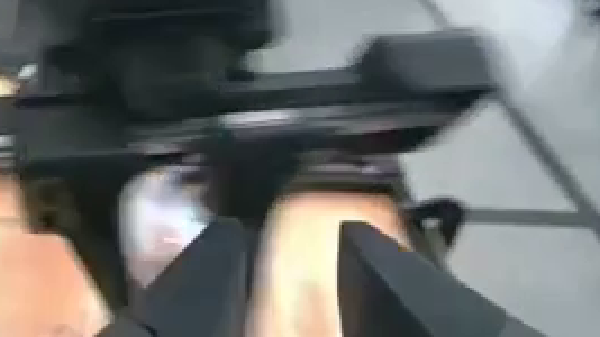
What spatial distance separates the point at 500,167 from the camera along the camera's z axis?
103.34 inches

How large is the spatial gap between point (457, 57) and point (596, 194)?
102.65 inches

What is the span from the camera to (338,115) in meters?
0.202

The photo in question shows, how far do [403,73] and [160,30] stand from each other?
66mm

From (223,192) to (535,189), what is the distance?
2519 mm

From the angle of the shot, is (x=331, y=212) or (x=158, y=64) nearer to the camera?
(x=158, y=64)

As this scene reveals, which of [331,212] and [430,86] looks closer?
[430,86]

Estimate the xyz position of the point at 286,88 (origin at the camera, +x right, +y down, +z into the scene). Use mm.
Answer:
(-4, -22, 196)

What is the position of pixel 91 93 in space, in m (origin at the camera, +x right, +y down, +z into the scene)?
(-0.053, -0.019, 0.178)

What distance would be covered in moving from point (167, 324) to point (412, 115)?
14.8cm

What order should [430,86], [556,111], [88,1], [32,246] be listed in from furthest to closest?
1. [556,111]
2. [32,246]
3. [430,86]
4. [88,1]

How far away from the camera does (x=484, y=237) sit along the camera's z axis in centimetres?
228.5

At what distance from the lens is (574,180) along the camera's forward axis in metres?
2.657

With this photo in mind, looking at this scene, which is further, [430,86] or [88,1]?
[430,86]

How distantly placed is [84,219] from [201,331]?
119mm

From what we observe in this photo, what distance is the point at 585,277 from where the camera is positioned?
2.238 meters

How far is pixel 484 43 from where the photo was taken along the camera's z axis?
0.207 meters

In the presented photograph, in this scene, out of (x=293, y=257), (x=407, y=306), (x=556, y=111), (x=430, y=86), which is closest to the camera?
(x=407, y=306)

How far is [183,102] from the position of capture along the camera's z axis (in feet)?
0.590

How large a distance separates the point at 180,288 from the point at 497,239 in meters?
2.300

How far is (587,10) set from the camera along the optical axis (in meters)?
4.042

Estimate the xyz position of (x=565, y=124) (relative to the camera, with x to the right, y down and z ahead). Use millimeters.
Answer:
(1031, -175, 2971)

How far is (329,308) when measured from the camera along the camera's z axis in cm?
70.9
